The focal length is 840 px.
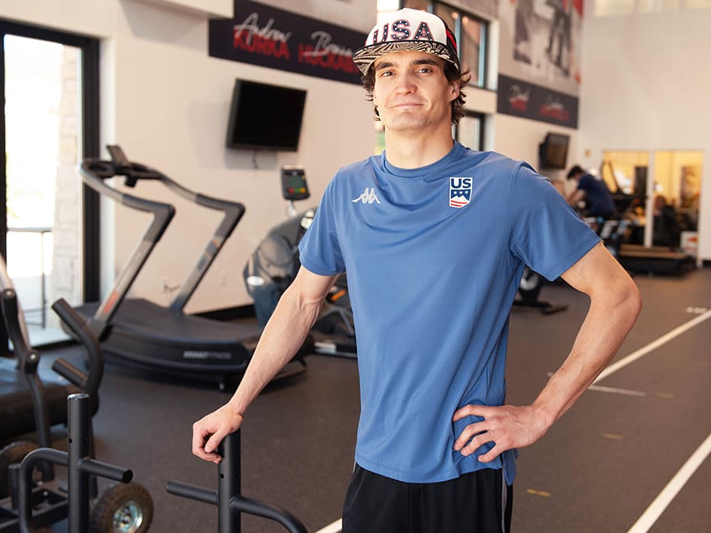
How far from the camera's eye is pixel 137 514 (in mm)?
2980

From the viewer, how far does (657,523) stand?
322 cm

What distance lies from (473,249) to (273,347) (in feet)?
1.61

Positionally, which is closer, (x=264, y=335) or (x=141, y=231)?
(x=264, y=335)

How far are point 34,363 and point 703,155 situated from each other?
13.2 m

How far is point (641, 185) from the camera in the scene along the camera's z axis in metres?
14.8

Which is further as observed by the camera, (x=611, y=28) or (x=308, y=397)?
(x=611, y=28)

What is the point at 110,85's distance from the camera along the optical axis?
6.65 m

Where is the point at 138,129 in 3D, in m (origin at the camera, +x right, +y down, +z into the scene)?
(-1.75, -1.11, 6.88)

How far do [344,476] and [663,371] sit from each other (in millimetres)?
3139

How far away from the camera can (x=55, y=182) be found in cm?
666

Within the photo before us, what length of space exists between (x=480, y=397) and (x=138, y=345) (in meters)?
4.29

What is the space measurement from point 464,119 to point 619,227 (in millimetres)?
2683

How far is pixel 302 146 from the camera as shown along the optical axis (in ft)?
28.2

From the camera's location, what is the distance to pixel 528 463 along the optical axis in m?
3.89

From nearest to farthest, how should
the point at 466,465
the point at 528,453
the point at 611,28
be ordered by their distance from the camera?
the point at 466,465 → the point at 528,453 → the point at 611,28

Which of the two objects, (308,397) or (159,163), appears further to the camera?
(159,163)

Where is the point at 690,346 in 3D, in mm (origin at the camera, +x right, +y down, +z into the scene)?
(2786, 664, 6822)

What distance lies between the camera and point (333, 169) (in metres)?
9.07

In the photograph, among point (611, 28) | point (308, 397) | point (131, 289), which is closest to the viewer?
point (308, 397)

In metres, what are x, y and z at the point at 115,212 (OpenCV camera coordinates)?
(-1.91, -0.44, 6.80)

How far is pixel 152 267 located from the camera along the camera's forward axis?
280 inches

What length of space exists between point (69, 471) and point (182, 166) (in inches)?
225
